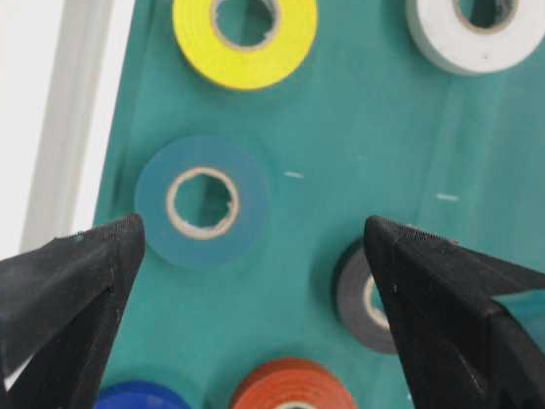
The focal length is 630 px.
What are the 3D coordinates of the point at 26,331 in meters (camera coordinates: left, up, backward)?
(0.037, -0.019, -0.092)

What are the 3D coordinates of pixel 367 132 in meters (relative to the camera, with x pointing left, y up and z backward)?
(-0.054, 0.041, -0.358)

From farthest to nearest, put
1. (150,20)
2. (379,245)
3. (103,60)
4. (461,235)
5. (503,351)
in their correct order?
(461,235) > (150,20) > (103,60) > (379,245) > (503,351)

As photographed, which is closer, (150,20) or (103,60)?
(103,60)

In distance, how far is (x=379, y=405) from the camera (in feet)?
1.226

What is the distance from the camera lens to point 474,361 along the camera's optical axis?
0.109 m

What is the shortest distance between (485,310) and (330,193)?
258mm

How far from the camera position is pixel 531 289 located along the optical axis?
0.349 ft

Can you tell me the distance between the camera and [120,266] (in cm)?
14.3

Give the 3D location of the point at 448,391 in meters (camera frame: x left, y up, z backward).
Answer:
(-0.035, -0.038, -0.126)

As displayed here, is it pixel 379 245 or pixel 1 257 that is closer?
pixel 379 245

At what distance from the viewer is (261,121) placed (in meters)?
0.350

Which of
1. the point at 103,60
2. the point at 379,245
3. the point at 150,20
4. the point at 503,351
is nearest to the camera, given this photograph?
the point at 503,351

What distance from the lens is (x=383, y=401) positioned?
14.72 inches

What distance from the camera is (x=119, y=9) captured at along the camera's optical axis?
12.09 inches

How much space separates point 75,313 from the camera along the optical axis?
11.4 cm

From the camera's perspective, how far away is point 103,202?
0.341 meters

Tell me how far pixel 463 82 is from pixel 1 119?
260mm

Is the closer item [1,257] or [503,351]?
[503,351]

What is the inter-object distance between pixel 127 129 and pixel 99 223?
5.4cm

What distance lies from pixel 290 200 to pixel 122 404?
0.145 m

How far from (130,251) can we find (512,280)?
0.086m

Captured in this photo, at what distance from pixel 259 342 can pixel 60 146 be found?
15.8 cm
